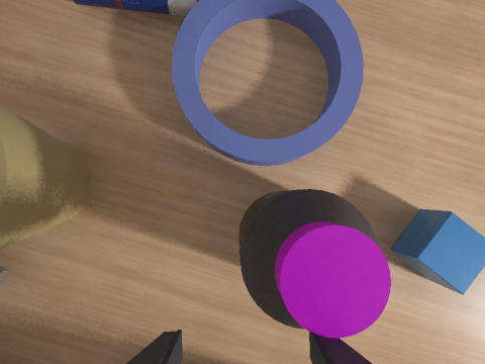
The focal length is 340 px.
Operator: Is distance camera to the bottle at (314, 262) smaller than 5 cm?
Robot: no
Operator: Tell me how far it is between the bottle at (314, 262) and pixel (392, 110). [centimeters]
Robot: Approximately 14.3 cm.
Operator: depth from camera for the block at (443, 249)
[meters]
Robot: It's roughly 0.166 m from the lens.
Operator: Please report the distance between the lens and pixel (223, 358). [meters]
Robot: The depth is 0.191 m.
